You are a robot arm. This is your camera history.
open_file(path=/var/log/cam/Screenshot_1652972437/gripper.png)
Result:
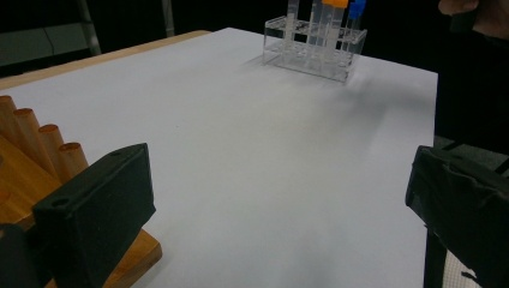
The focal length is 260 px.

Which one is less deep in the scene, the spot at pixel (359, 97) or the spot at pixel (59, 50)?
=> The spot at pixel (359, 97)
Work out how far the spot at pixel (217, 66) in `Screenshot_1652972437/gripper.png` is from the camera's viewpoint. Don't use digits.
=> Forty-six centimetres
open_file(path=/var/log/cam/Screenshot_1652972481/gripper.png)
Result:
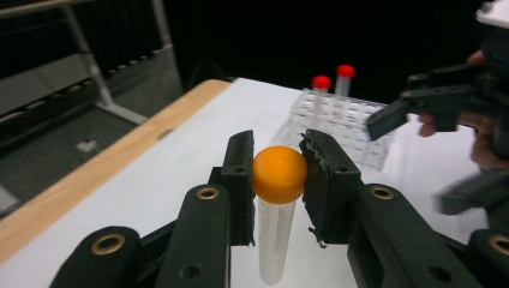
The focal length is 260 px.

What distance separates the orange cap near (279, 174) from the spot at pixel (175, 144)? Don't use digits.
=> Forty-one centimetres
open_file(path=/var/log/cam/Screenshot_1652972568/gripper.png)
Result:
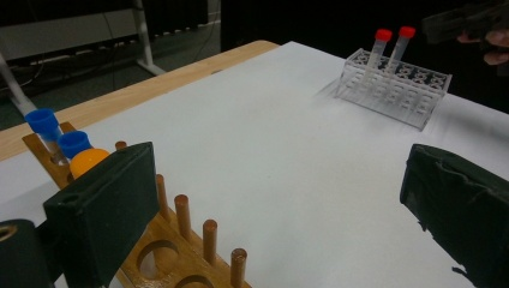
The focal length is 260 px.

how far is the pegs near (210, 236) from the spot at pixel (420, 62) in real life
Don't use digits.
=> One hundred centimetres
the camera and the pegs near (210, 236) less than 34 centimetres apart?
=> Yes
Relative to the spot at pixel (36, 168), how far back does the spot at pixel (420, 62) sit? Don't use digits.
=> Sixty centimetres
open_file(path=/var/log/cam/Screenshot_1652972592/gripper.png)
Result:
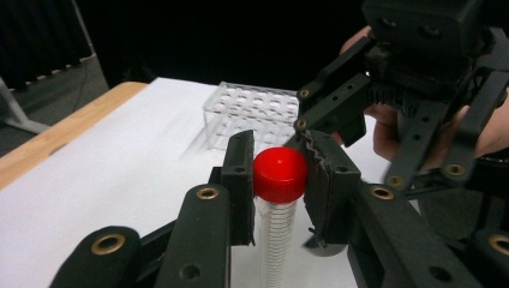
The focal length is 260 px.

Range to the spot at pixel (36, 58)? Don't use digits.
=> One hundred eighty-nine centimetres
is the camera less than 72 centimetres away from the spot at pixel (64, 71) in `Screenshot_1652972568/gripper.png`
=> No
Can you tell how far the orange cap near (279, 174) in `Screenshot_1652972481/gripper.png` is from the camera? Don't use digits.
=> Nine centimetres
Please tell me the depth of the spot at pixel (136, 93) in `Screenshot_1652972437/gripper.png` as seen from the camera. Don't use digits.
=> Thirty-six centimetres
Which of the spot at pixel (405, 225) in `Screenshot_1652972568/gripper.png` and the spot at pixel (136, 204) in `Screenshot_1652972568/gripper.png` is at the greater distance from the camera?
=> The spot at pixel (405, 225) in `Screenshot_1652972568/gripper.png`
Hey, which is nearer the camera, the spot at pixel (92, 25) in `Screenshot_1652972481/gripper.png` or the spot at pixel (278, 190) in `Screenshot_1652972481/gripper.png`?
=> The spot at pixel (278, 190) in `Screenshot_1652972481/gripper.png`
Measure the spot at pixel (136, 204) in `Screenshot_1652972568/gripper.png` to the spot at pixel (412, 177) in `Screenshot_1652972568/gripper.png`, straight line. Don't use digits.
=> Nine centimetres
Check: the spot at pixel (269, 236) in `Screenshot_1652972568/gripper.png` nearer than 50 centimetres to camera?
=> Yes
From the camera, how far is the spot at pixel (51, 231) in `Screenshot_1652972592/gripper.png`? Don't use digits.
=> Twenty-eight centimetres
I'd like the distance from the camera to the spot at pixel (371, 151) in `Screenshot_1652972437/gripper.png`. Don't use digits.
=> Twenty-eight centimetres
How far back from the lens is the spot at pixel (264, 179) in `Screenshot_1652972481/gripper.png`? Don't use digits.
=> Nine centimetres
